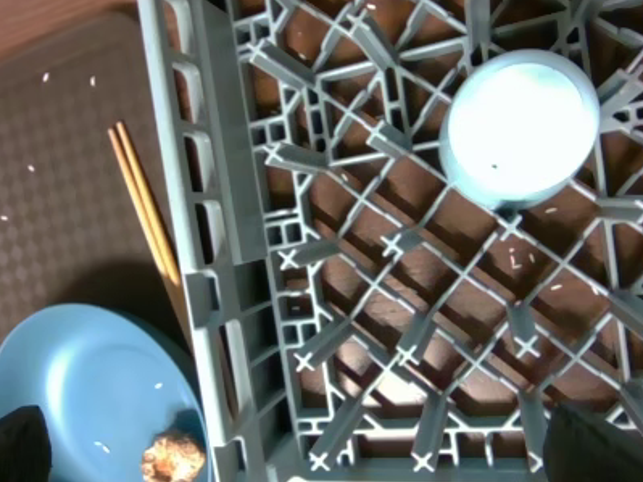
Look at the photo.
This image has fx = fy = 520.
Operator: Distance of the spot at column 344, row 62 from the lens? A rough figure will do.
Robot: Its depth is about 33 cm.
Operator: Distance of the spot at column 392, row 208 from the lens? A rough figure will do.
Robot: Its depth is about 34 cm.
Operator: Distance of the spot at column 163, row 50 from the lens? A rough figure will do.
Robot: Its depth is about 27 cm.
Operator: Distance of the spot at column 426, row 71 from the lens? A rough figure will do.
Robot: Its depth is about 32 cm.
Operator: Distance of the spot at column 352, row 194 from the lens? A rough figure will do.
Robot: Its depth is about 32 cm.
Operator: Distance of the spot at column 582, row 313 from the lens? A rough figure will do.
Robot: Its depth is about 31 cm.
